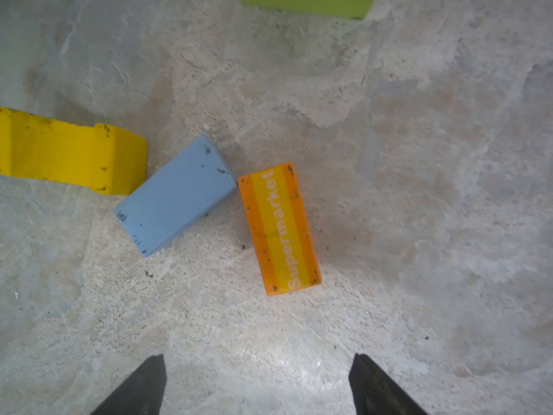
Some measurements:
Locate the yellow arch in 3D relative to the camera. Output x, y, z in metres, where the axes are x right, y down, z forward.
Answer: -0.097, -0.036, 0.128
